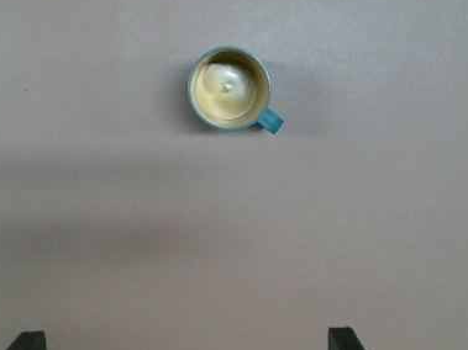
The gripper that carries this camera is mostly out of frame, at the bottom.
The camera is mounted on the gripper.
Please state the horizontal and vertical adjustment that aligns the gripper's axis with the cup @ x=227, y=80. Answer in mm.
right 22 millimeters, up 108 millimeters

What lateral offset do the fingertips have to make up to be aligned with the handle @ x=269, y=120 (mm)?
right 69 millimeters

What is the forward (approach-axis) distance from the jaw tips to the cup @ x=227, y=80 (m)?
0.411 meters

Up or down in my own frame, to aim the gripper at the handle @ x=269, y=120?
up

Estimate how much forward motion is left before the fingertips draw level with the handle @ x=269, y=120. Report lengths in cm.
38.5 centimeters

